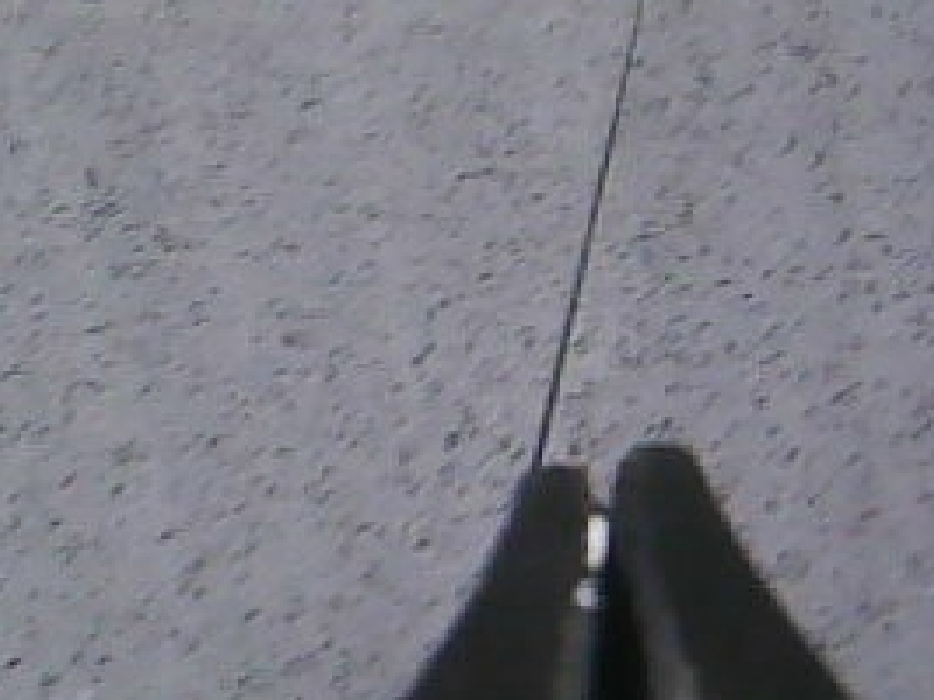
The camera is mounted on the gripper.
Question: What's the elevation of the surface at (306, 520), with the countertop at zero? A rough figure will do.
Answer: Roughly 0 millimeters.

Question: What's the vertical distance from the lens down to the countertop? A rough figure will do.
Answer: Roughly 247 millimeters.

